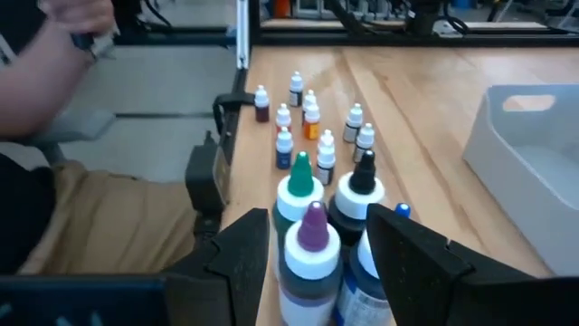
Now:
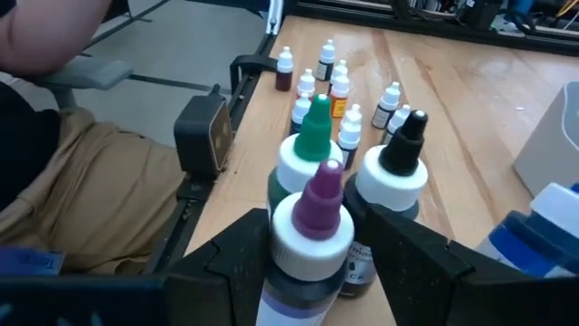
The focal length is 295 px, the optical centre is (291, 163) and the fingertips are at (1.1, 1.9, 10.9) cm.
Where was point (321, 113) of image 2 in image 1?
[303, 164]
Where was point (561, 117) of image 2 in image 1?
[488, 119]
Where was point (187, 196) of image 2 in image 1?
[202, 230]
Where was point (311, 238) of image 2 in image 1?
[310, 251]
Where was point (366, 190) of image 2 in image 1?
[344, 207]
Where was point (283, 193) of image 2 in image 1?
[286, 221]
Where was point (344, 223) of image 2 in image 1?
[332, 237]
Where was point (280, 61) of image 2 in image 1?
[257, 97]
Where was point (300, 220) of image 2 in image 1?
[302, 241]
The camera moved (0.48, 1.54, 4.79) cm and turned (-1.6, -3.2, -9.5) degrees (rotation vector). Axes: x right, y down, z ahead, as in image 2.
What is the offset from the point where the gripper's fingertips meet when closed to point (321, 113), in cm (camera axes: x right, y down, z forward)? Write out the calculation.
In image 1: (303, 164)
Lens distortion: small
Corrected for the turn = (303, 164) rotated by (1.6, 3.2, 9.5) degrees = (320, 159)
Shift in y = 159 - 113 = 46 px
Pixels from centre = 159 - 163 = -4 px
Depth = (focal length · move down - pixels from centre · move ahead) / shift = (295 · 1.54 - (-4) · 4.79) / 46 = (454.3 - (-19.16)) / 46 = 473.46 / 46 = 10.3 cm
Right of the camera = (x - centre x) · depth / focal length = (321 - 291) · 10.3 / 295 = 1.0 cm
Down from the camera = (y - centre y) · depth / focal length = (113 - 163) · 10.3 / 295 = -1.7 cm
Offset = (right, down, depth) - fingertips = (1.0, -1.7, 10.3) - (1.1, 1.9, 10.9) = (-0.1, -3.6, -0.6) cm
Would closing now pinch that exact spot? no
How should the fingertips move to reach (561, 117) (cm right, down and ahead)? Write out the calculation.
In image 1: (488, 119)
Lens distortion: small
Corrected for the turn = (488, 119) rotated by (1.6, 3.2, 9.5) degrees = (519, 145)
Shift in x = 519 - 561 = -42 px
Pixels from centre = 519 - 291 = 228 px
Depth = (focal length · move right - pixels from centre · move ahead) / shift = (295 · 0.48 - 228 · 4.79) / (-42) = (141.6 - 1092.12) / (-42) = -950.52 / (-42) = 22.6 cm
Right of the camera ≈ 20.9 cm
Down from the camera ≈ -3.6 cm
Offset = (right, down, depth) - fingertips = (20.9, -3.6, 22.6) - (1.1, 1.9, 10.9) = (19.8, -5.5, 11.7) cm
Would closing now pinch that exact spot? no
